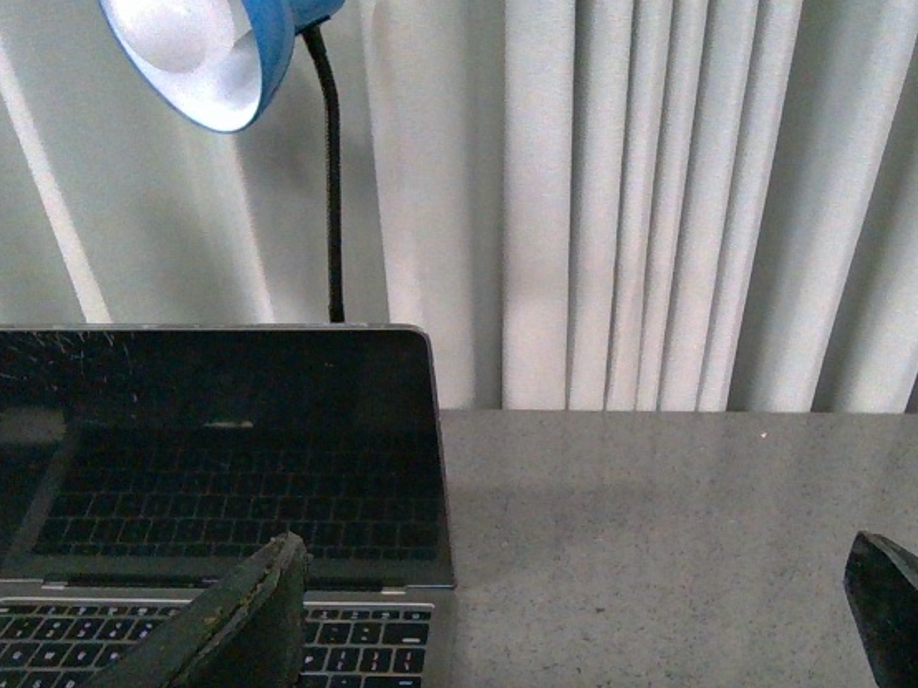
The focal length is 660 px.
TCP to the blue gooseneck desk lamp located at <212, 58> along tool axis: 32.2 cm
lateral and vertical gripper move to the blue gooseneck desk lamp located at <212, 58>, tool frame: 17.0 cm left, 5.5 cm up
